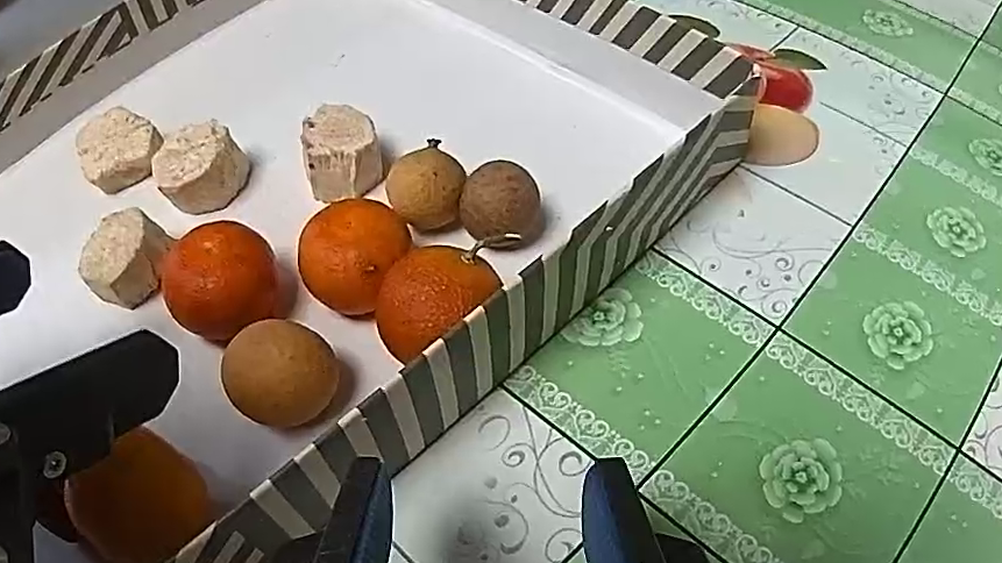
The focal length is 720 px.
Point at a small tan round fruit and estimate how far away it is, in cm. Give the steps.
Position in the image: (278, 368)
Edges: (227, 348), (330, 399)
Size in pixels = sqrt((330 - 227)**2 + (399 - 348)**2) = 115 px
Actual size ~ 2.8 cm
Depth = focal length * actual size / size in pixels = 720 * 2.8 / 115 = 17.5 cm
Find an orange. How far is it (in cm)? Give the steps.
Position in the image: (349, 242)
Edges: (319, 299), (379, 202)
Size in pixels = sqrt((379 - 319)**2 + (299 - 202)**2) = 114 px
Actual size ~ 3.0 cm
Depth = focal length * actual size / size in pixels = 720 * 3.0 / 114 = 18.9 cm
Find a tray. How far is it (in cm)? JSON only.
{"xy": [329, 6], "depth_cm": 29.6}
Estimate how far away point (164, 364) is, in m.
0.134
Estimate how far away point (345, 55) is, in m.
0.271
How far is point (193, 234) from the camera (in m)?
0.184
